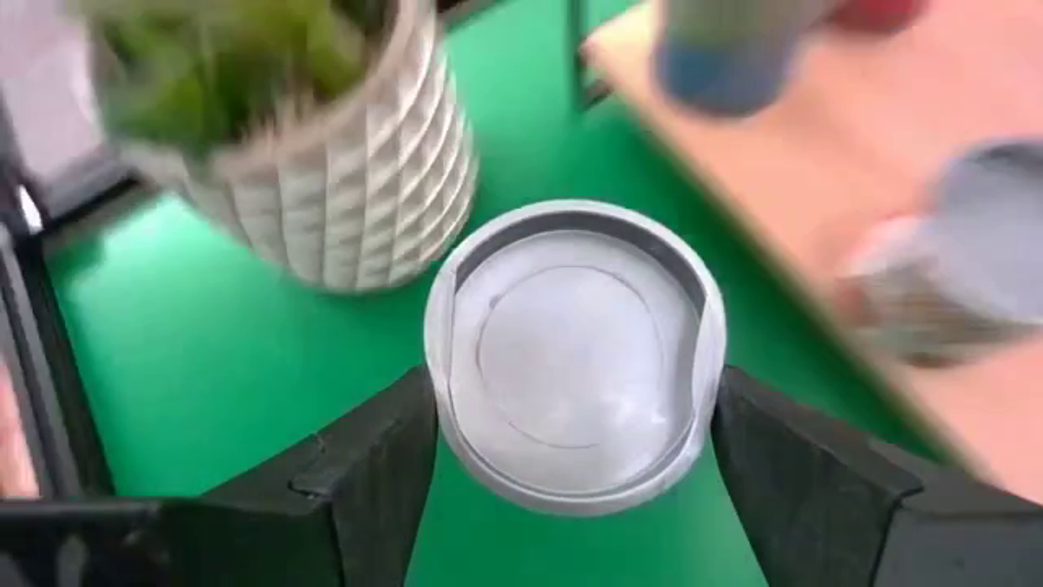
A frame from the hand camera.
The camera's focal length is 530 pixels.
| Euclidean distance the can @ (569, 375) to the white pot @ (352, 180) (m) | 0.139 |
| estimated width of the can (m) | 0.058 |
| farther target (the white pot, the can) | white pot |
